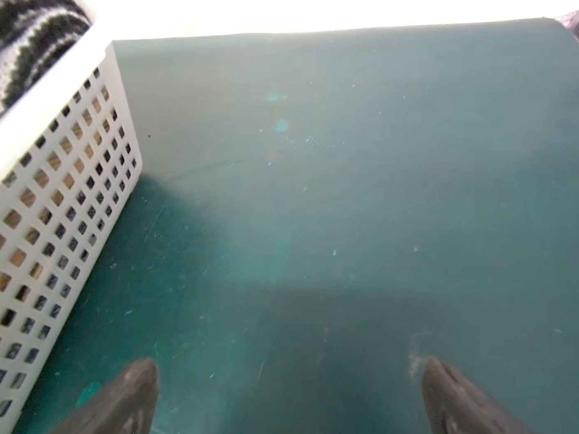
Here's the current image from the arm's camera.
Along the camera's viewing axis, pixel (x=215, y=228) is 20.1 cm out.
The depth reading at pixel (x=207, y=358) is 15.2 cm.
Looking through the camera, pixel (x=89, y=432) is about 6.2 cm away.
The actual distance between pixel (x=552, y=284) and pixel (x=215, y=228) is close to 21.3 cm.
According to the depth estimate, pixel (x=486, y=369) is 14.7 cm from the camera.
